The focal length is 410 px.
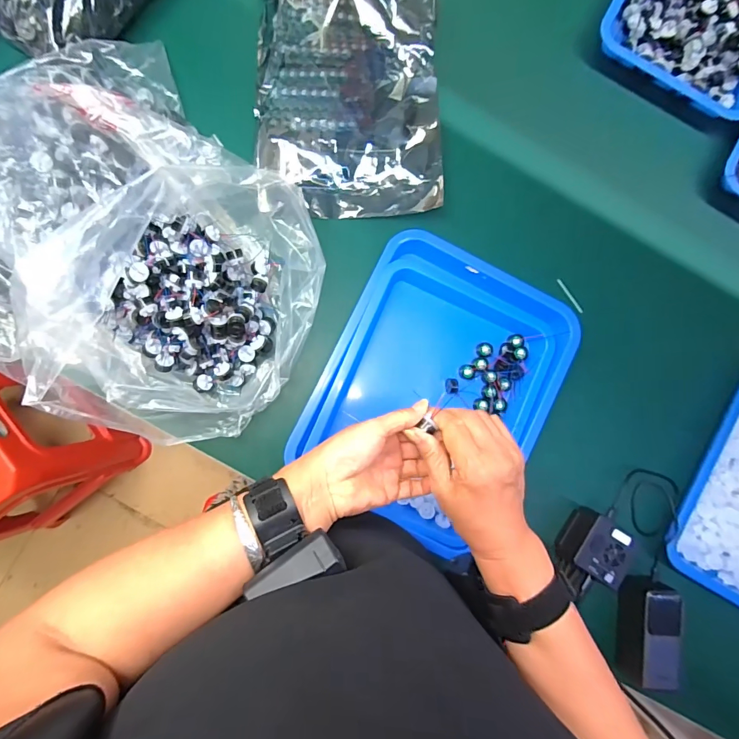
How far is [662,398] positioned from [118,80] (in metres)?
0.88

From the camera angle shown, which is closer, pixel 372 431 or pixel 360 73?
pixel 372 431

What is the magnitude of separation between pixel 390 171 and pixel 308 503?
468 mm

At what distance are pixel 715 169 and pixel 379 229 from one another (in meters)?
0.50

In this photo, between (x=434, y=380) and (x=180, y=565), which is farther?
(x=434, y=380)

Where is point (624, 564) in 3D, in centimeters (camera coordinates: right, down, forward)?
(33.5, 26.1, 57.9)

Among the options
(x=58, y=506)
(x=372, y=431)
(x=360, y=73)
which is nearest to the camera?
(x=372, y=431)

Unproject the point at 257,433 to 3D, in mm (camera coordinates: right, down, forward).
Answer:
(-161, 90, 554)

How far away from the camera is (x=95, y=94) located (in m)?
0.43

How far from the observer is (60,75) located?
0.43 meters

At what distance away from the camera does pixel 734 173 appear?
25.41 inches

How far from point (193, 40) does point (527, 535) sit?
2.744 ft

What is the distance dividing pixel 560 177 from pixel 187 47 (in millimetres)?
662

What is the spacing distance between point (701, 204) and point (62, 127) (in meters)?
0.90

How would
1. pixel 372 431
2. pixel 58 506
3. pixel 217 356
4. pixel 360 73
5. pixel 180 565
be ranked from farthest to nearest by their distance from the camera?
pixel 58 506 > pixel 360 73 > pixel 217 356 > pixel 372 431 > pixel 180 565

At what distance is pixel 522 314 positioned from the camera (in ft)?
1.95

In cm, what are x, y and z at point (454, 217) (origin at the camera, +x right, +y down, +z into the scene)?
(12.3, -23.0, 63.1)

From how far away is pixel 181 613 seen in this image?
25.4cm

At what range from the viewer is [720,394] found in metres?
0.68

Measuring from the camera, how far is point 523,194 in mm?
611

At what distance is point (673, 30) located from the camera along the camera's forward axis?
63.9 cm

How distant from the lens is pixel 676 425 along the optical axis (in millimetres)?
668
